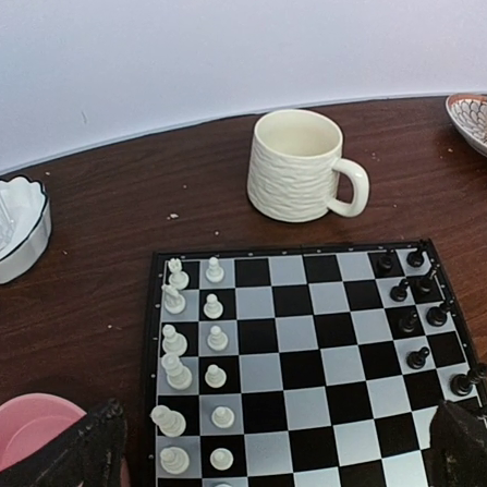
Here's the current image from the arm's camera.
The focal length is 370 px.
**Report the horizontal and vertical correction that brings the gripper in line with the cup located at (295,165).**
Right: 1.5 cm / up: 0.9 cm

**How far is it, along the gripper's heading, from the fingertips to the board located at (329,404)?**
11.5 cm

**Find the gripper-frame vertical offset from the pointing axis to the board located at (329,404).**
Down: 13.1 cm

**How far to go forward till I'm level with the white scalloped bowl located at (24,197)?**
28.0 cm

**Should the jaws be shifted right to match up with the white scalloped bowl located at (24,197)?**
Nope

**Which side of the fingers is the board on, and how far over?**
Right: 3.8 cm

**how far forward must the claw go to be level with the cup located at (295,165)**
26.9 cm

